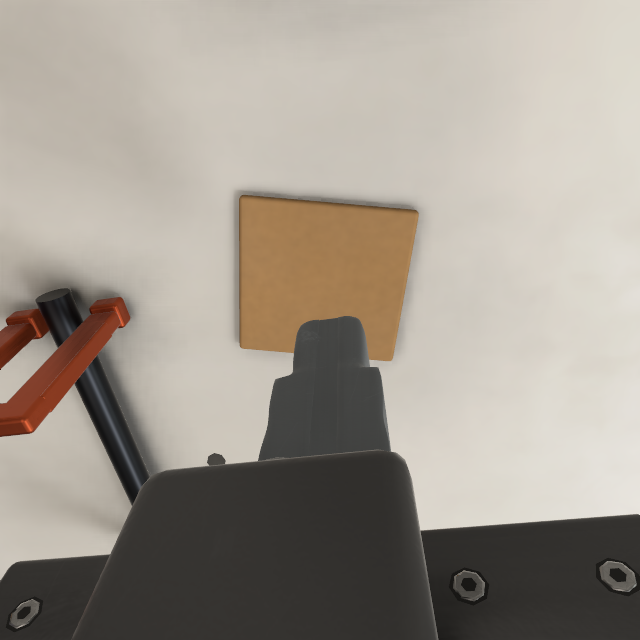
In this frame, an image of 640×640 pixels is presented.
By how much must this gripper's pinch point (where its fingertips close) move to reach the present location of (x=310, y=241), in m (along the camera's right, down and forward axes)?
(-0.009, -0.047, 0.064)

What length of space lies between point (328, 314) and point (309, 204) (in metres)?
0.055

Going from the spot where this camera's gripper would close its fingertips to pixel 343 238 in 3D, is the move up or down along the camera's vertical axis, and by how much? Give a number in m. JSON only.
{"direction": "up", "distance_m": 0.048}

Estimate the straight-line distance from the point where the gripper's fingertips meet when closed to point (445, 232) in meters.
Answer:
0.098

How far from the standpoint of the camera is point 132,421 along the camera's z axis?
28.5 centimetres

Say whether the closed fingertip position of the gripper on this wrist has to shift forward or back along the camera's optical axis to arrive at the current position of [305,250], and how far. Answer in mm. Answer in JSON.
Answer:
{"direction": "forward", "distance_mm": 66}

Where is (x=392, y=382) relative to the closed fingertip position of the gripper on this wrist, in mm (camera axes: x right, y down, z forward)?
(34, 23, 106)

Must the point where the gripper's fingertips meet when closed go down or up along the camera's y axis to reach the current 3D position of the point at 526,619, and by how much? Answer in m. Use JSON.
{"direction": "down", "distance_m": 0.024}

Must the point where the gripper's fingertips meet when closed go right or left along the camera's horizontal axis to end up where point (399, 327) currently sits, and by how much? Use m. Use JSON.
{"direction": "right", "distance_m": 0.035}

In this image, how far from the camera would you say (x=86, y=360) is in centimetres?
20.7

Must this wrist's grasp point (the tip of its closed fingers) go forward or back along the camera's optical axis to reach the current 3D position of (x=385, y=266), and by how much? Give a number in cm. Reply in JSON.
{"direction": "forward", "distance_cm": 6.8}

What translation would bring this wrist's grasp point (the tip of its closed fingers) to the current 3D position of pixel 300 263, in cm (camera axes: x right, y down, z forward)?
(-1.4, -3.8, 6.9)

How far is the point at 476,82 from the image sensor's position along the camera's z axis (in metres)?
0.192

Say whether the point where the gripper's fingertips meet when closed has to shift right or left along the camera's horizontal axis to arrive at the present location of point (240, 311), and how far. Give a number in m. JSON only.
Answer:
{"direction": "left", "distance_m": 0.044}

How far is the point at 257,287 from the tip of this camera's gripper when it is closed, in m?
0.088

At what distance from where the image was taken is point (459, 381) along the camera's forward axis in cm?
26.2

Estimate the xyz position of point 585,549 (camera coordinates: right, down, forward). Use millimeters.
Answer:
(34, 30, 63)

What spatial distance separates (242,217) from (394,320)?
88 mm

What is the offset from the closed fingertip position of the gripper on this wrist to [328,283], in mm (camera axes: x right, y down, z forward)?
(-1, -29, 74)

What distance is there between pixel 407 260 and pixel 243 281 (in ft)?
0.256
